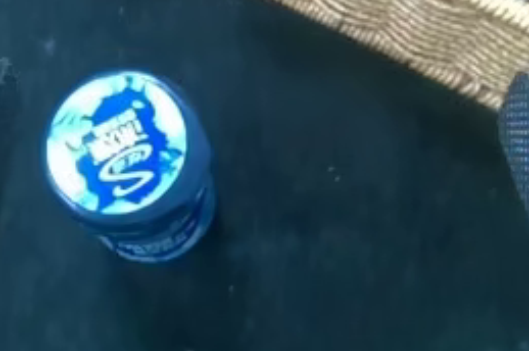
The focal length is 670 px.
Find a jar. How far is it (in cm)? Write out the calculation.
Position in the image: (129, 164)
Opposite edges: (82, 219), (191, 110)
Apparent size = √((191 - 82)² + (219 - 110)²) = 154 px
True size ≈ 4.4 cm
Depth = focal length · true size / apparent size = 670 · 4.4 / 154 = 19.1 cm
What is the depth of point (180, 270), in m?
0.255
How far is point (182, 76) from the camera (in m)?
0.282
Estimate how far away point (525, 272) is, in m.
0.248
